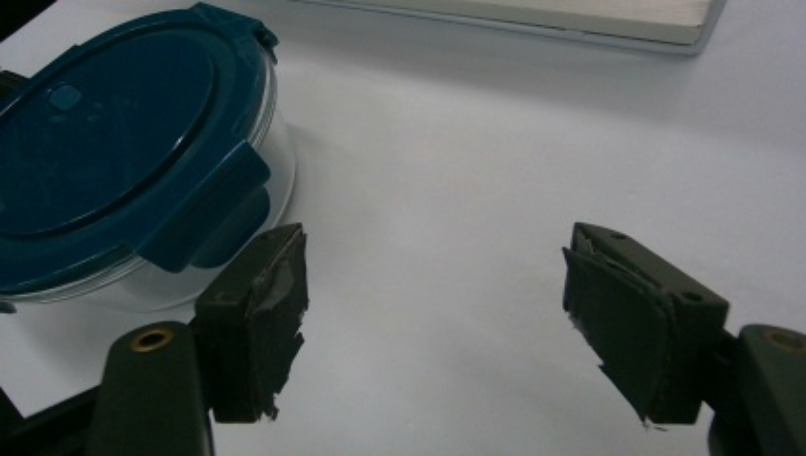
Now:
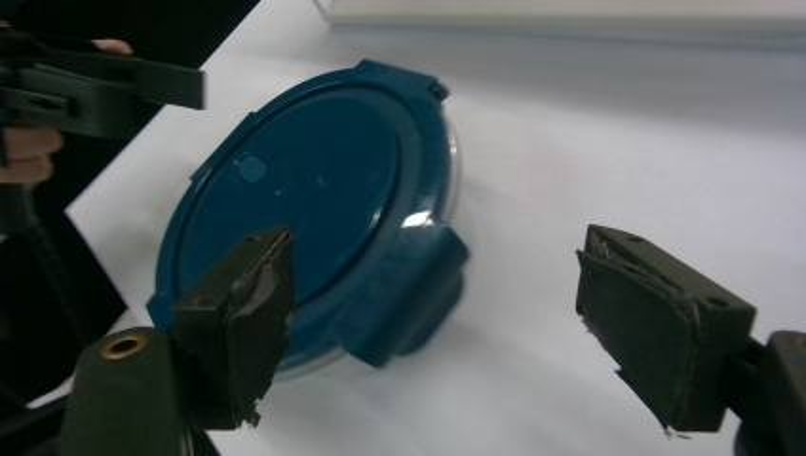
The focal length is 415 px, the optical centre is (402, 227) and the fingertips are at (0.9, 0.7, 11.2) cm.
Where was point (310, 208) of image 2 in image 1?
[120, 132]
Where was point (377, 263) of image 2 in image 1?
[175, 178]
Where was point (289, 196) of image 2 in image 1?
[100, 121]
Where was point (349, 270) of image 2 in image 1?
[148, 187]
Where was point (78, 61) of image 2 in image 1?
out of view
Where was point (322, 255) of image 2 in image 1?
[123, 174]
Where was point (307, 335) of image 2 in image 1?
[92, 244]
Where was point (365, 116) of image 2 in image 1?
[190, 53]
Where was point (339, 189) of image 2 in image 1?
[150, 115]
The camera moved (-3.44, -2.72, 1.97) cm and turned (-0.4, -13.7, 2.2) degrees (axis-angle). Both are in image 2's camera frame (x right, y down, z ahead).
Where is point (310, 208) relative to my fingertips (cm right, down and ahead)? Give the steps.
Match in image 1: (120, 132)
Lens distortion: small
With the camera's turn undone = (120, 132) rotated by (0.4, 13.7, -2.2) degrees = (244, 148)
Disparity in x = 244 - 310 = -66 px
Pixels from centre = 244 - 402 = -158 px
Depth = (focal length × move right - pixels from centre × move ahead) / disparity = (415 × (-3.44) - (-158) × 1.97) / (-66) = (-1427.6 - (-311.26)) / (-66) = -1116.34 / (-66) = 16.9 cm
Right of the camera = (x - centre x) × depth / focal length = (310 - 402) × 16.9 / 415 = -3.7 cm
Down from the camera = (y - centre y) × depth / focal length = (208 - 227) × 16.9 / 415 = -0.8 cm
Offset = (right, down, depth) - fingertips = (-3.7, -0.8, 16.9) - (0.9, 0.7, 11.2) = (-4.6, -1.5, 5.7) cm
Between the fingers? no
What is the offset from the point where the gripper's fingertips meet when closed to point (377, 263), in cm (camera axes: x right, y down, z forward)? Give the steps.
Match in image 1: (175, 178)
Lens distortion: small
With the camera's turn undone = (175, 178) rotated by (0.4, 13.7, -2.2) degrees = (289, 186)
Disparity in x = 289 - 377 = -88 px
Pixels from centre = 289 - 402 = -113 px
Depth = (focal length × move right - pixels from centre × move ahead) / disparity = (415 × (-3.44) - (-113) × 1.97) / (-88) = (-1427.6 - (-222.61)) / (-88) = -1204.99 / (-88) = 13.7 cm
Right of the camera = (x - centre x) × depth / focal length = (377 - 402) × 13.7 / 415 = -0.8 cm
Down from the camera = (y - centre y) × depth / focal length = (263 - 227) × 13.7 / 415 = 1.2 cm
Offset = (right, down, depth) - fingertips = (-0.8, 1.2, 13.7) - (0.9, 0.7, 11.2) = (-1.7, 0.5, 2.5) cm
Between the fingers? no
